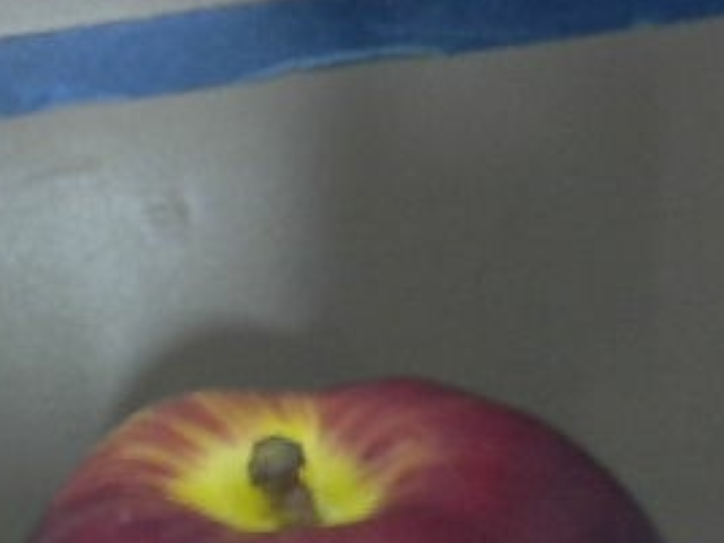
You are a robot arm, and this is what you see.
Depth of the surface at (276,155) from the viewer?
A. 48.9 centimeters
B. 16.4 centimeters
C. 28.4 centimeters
B
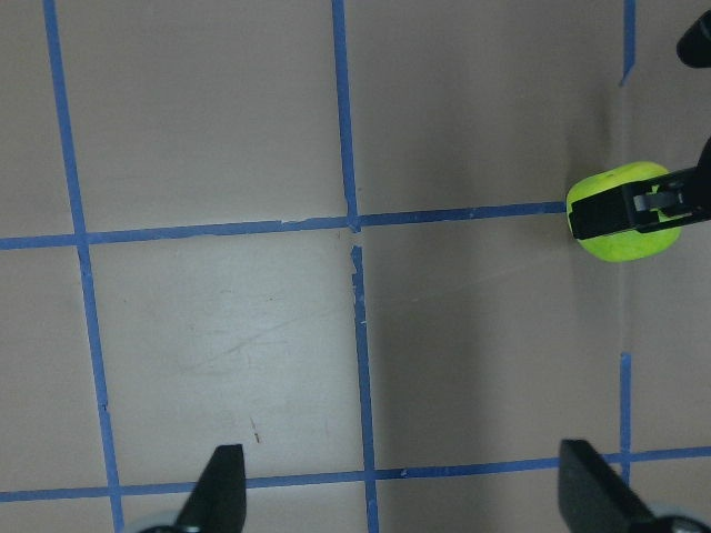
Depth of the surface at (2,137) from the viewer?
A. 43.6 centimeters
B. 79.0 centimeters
A
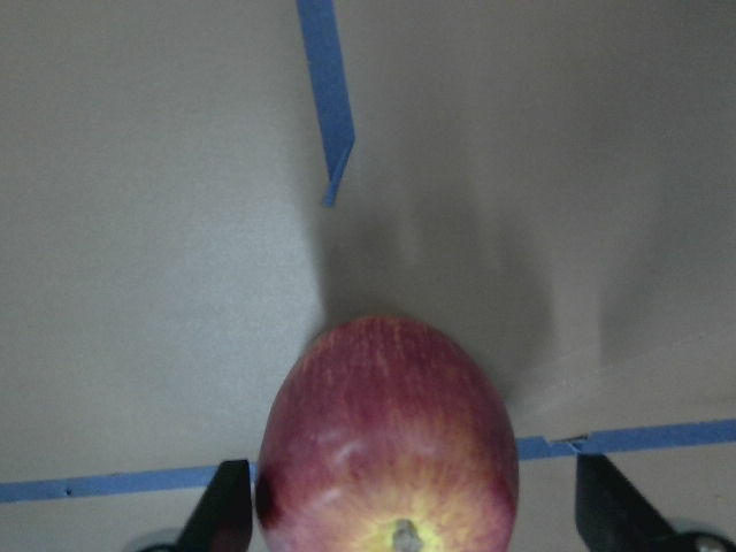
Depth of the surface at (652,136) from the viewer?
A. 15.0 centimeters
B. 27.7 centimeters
A
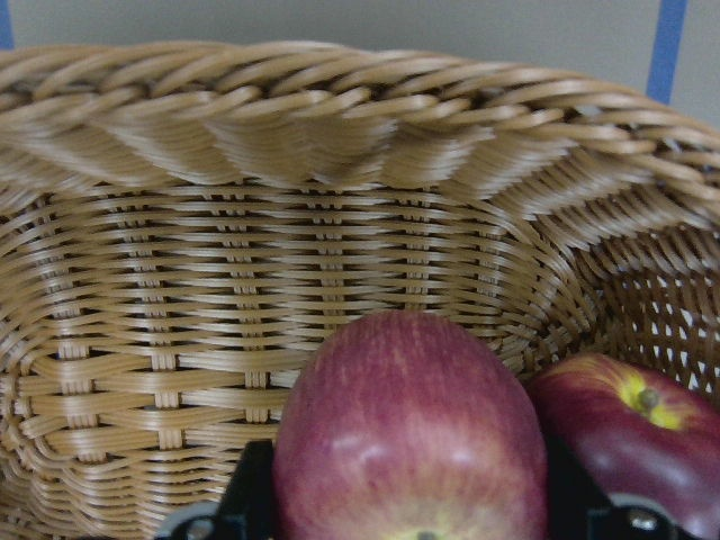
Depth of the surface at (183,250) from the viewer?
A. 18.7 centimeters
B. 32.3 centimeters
A
